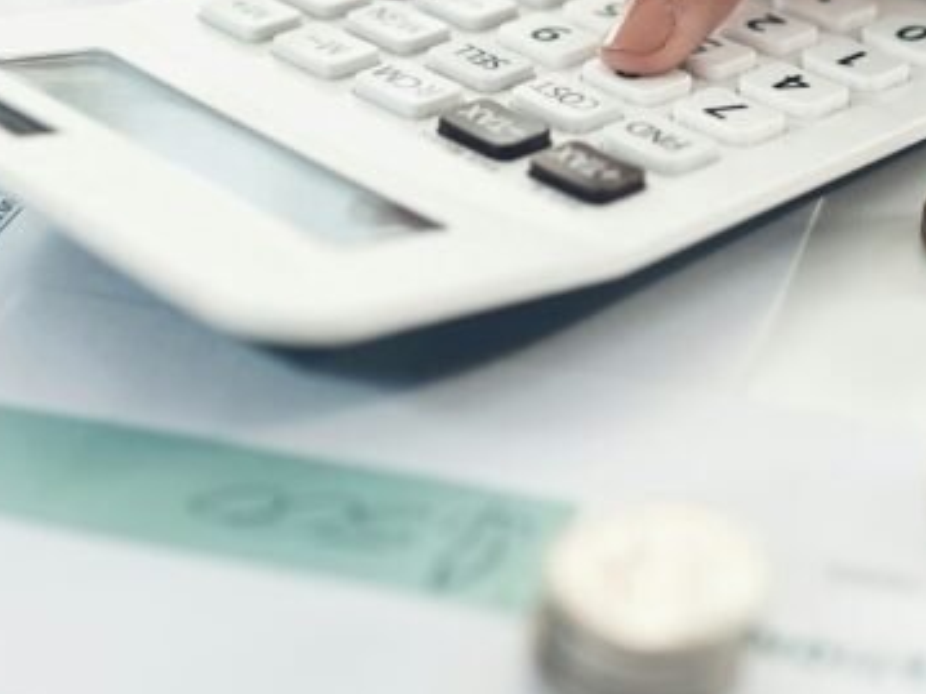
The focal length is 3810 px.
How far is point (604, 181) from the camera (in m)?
0.523
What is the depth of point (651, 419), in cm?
50.3
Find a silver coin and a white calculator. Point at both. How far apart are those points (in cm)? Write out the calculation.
Silver coin: pixel (659, 579), depth ≈ 45.5 cm
White calculator: pixel (413, 122), depth ≈ 54.4 cm
Difference in the image plane ≈ 6.1 cm
Depth difference = 54.4 − 45.5 = 8.9 cm
Straight-line distance = √(difference in the image plane² + depth difference²) = √(6.1² + 8.9²) = 10.8 cm
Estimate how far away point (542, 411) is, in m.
0.505
